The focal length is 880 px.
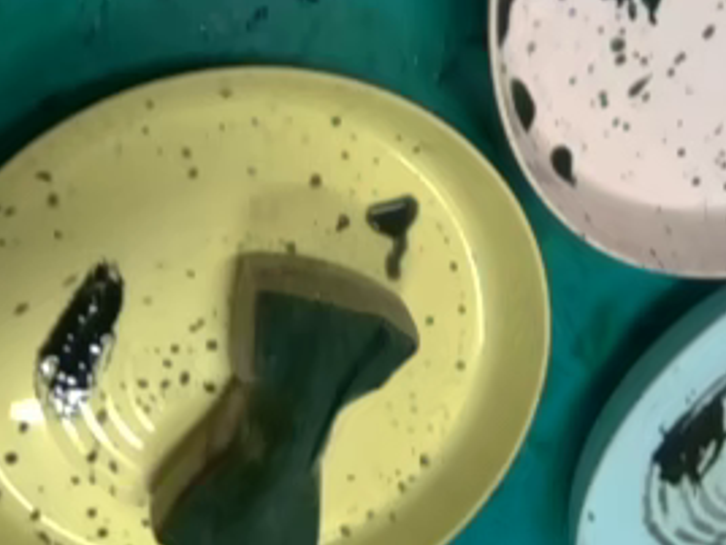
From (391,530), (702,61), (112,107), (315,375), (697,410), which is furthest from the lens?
(697,410)

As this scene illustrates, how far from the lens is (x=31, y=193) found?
22.2cm

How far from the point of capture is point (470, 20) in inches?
9.66

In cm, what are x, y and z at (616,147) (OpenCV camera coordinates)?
(7.1, -3.6, 27.3)

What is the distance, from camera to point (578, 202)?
10.64 inches

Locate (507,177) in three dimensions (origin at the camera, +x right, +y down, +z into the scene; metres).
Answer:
(0.040, -0.027, 0.268)

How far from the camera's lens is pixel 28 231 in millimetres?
226

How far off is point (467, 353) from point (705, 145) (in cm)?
9.2

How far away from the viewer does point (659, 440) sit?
0.33 metres

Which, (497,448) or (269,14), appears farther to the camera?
(497,448)

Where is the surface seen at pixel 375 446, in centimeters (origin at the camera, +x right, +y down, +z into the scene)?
(0.3, 5.7, 29.2)

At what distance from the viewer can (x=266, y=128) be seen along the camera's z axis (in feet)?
0.78

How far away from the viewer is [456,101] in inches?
9.98

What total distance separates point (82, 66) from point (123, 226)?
0.143 ft

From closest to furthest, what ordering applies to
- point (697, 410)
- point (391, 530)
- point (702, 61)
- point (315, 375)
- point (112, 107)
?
point (112, 107), point (315, 375), point (702, 61), point (391, 530), point (697, 410)

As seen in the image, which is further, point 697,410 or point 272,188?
point 697,410

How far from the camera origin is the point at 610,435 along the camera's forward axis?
304 millimetres

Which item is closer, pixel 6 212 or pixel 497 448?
pixel 6 212

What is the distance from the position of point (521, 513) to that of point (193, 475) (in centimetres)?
13.4

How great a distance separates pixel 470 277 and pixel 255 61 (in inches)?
3.71

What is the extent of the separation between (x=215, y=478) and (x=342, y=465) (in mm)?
55

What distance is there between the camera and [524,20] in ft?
0.80

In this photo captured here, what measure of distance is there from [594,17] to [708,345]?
12.7 cm
